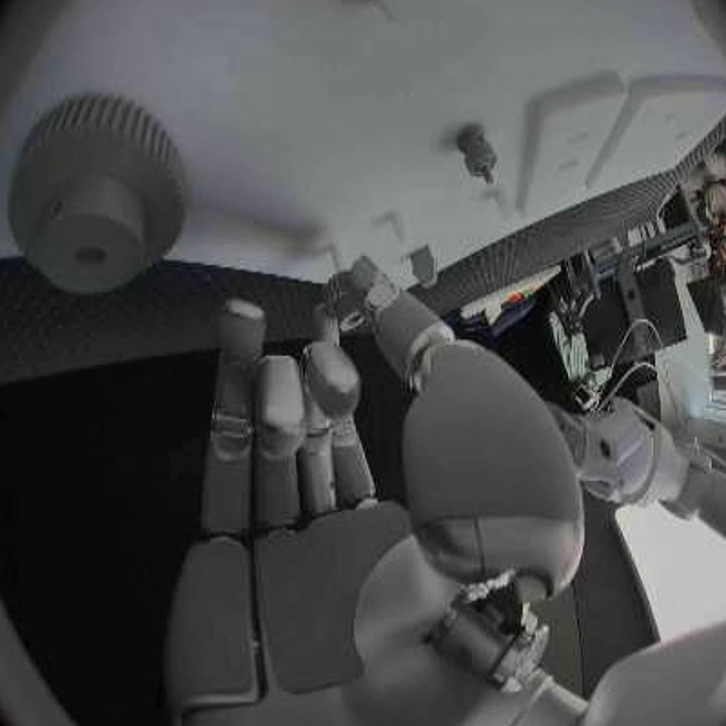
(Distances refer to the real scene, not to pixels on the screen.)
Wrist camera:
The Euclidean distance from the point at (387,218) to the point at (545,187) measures 115mm.
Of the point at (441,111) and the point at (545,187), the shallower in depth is the point at (441,111).
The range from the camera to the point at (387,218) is 134mm.
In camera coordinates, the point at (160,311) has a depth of 130mm.
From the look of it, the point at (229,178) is 72mm from the camera.
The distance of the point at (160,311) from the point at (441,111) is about 180mm.
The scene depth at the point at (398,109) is 68mm.
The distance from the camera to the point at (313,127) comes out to 67mm.
